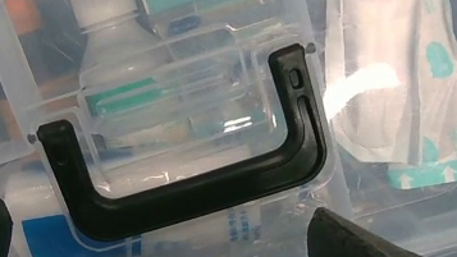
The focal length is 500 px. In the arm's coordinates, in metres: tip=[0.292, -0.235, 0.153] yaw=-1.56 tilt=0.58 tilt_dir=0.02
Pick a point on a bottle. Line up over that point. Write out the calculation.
Bottle: pixel (133, 105)
Going straight down, the gripper lands at: (156, 215)
Error right in the picture ≈ -0.007 m
Error up in the picture ≈ 0.033 m
Picture right, in the arm's axes = (cos(yaw), sin(yaw)) = (cos(-1.56), sin(-1.56)) = (0.011, -1.000)
Picture up, in the arm's axes = (-sin(yaw), cos(yaw)) = (1.000, 0.011)
Move = error right * picture right + error up * picture up = -0.007 * (0.011, -1.000) + 0.033 * (1.000, 0.011) = (0.033, 0.007) m
Target = tip + move = (0.292, -0.235) + (0.033, 0.007) = (0.325, -0.228) m
Length of the move = sqrt(0.033^2 + 0.007^2) = 0.034 m
Lined up to begin with (within 0.02 m)? 0.034 >= 0.02, so no
